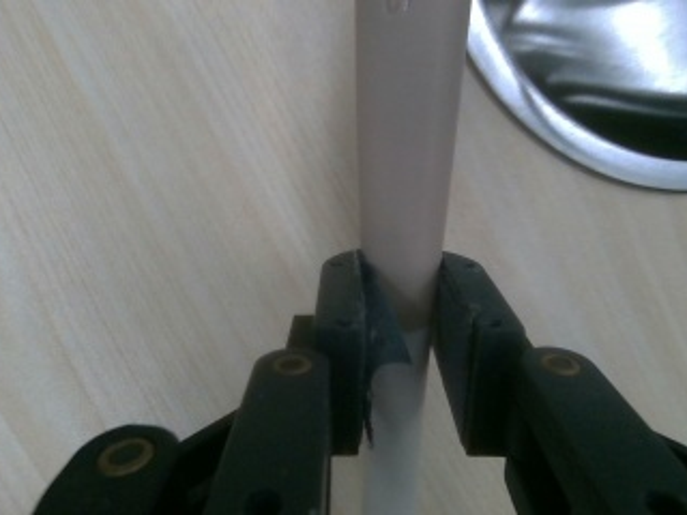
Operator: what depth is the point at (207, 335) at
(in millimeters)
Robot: About 128 mm.
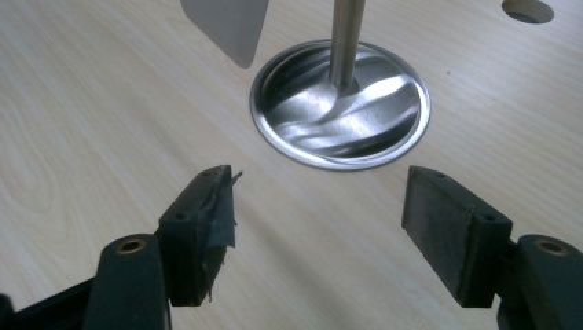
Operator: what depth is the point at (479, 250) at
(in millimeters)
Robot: About 69 mm.
